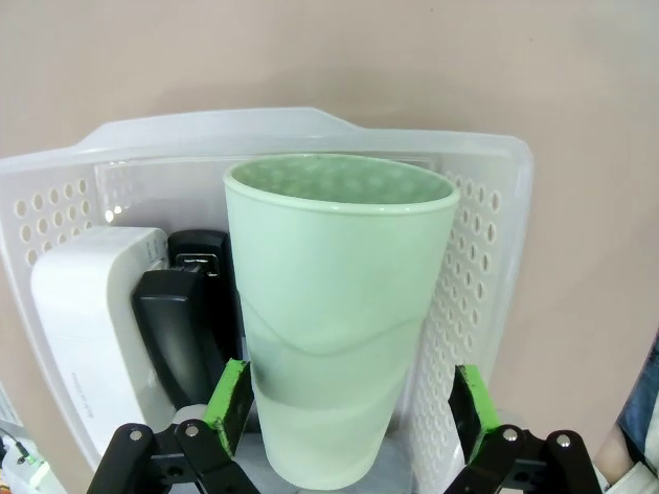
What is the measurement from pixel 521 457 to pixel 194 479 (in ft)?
0.294

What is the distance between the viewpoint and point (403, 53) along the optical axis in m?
0.169

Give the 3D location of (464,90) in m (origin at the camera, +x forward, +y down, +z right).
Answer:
(0.174, -0.080, 0.069)

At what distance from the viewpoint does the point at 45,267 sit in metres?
0.135

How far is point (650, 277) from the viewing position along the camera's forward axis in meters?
0.208

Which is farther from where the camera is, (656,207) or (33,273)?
(656,207)

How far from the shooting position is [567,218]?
0.196 meters

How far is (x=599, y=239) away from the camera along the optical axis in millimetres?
199

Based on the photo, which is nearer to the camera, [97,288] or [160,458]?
[160,458]

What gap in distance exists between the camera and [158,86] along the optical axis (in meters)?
0.174

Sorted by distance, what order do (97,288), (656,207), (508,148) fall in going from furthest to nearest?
1. (656,207)
2. (97,288)
3. (508,148)

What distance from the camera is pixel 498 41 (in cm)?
16.4

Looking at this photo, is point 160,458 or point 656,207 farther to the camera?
point 656,207

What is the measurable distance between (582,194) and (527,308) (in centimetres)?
7.9

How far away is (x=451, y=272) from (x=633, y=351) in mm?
217

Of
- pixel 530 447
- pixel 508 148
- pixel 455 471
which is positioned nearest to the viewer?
pixel 530 447

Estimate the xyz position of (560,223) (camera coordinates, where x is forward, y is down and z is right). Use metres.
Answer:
(0.197, -0.015, 0.138)

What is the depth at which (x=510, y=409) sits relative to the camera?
24.4 cm

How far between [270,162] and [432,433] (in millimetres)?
165

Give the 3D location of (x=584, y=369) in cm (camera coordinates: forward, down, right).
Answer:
(23.4, 9.3, 19.6)

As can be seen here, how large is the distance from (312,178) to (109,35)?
15.7cm

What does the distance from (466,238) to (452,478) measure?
0.126 metres

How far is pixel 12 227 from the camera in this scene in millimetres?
125
